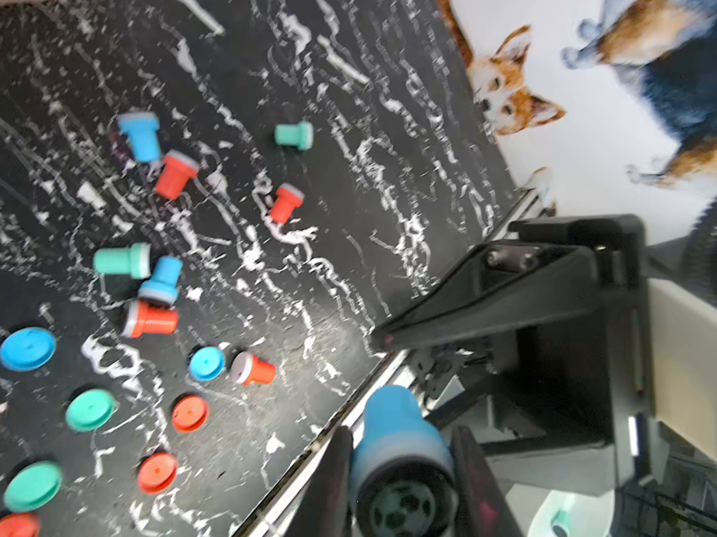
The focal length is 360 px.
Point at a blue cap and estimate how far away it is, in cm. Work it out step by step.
Pixel: (28, 347)
Edges: (22, 329), (32, 370)
Size in the image = √((32 − 22)² + (370 − 329)²) = 42 px
Actual size ≈ 2.8 cm
Depth = focal length × actual size / size in the image = 360 × 2.8 / 42 = 24.0 cm
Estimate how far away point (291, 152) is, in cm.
38.4
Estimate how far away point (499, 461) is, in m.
0.126
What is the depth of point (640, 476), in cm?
14.7
